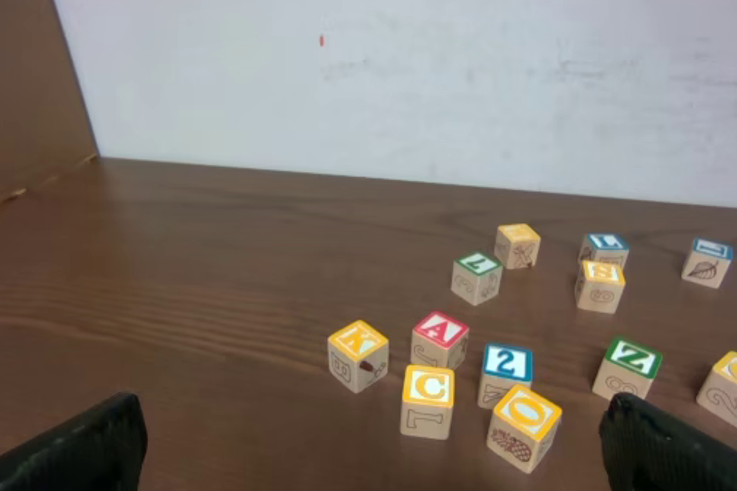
Prompt: How far is it, along the gripper's heading, from the fingertips to the yellow-faced cube at 357,345?
Response: 18.1 centimeters

Prompt: Lateral shift needed to align the end effector with the yellow-faced cube at 357,345?
Response: left 0.7 centimeters

